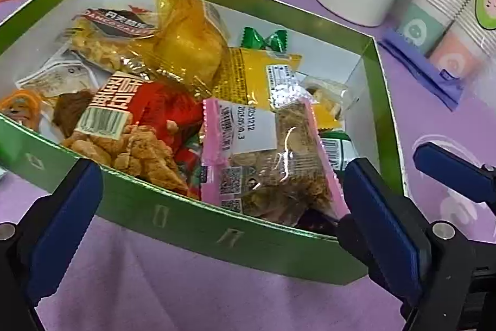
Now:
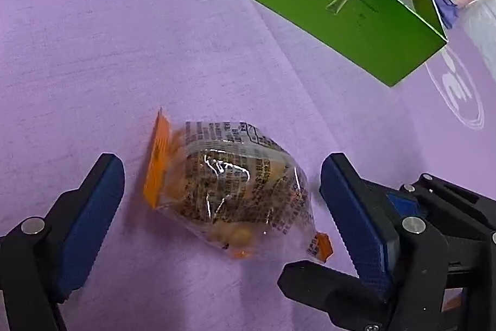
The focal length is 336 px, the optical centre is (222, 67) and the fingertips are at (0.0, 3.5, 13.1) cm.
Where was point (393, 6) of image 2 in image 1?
[297, 239]
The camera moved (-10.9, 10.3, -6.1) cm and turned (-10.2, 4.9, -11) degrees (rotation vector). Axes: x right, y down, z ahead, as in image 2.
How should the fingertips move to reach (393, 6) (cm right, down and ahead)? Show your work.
Same point in image 1: (297, 239)
Lens distortion: too large to triangulate
Estimated depth ≈ 21.3 cm
Right of the camera ≈ 12.1 cm
Down from the camera ≈ -4.3 cm
Offset = (right, down, depth) - fingertips = (12.1, -4.3, 21.3) - (0.0, 3.5, 13.1) = (12.1, -7.8, 8.2) cm
Between the fingers? no
